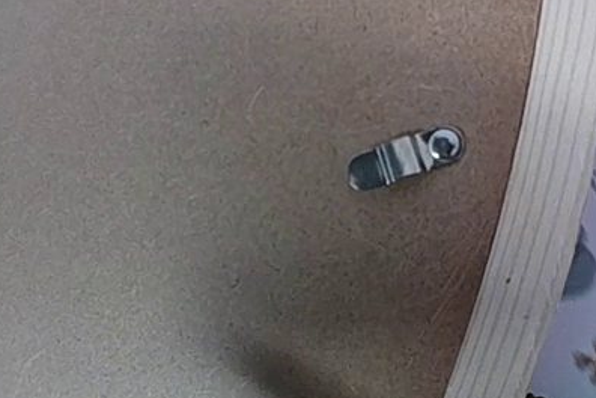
- Need to know how long the metal clip located at (420, 153) is before moving on.
(1) 2.5 cm
(2) 1.3 cm
- (1)
- Let me know the depth of the metal clip located at (420, 153).
(1) 6.2 cm
(2) 10.2 cm
- (2)
